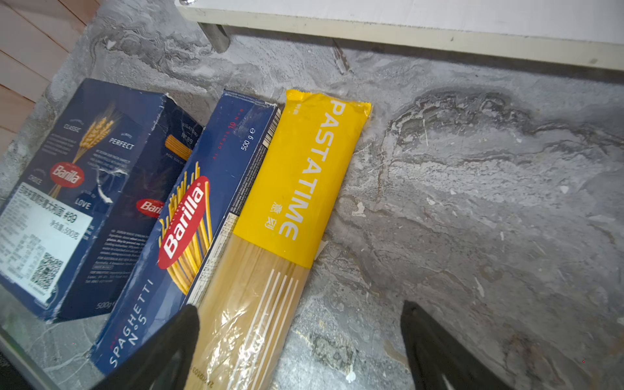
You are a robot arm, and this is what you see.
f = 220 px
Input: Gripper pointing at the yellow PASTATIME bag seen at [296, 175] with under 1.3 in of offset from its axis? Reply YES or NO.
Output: YES
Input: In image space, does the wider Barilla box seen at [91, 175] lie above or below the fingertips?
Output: above
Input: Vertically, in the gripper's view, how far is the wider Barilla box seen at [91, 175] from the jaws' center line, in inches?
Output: 0.5 in up
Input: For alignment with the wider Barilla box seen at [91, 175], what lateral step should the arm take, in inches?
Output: 7.4 in left
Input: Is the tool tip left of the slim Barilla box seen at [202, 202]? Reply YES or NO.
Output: NO
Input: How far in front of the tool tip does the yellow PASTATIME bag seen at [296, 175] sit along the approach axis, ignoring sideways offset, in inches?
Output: 4.7 in
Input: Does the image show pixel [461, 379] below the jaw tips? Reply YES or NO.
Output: YES
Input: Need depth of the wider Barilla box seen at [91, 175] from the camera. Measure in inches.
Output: 7.7 in
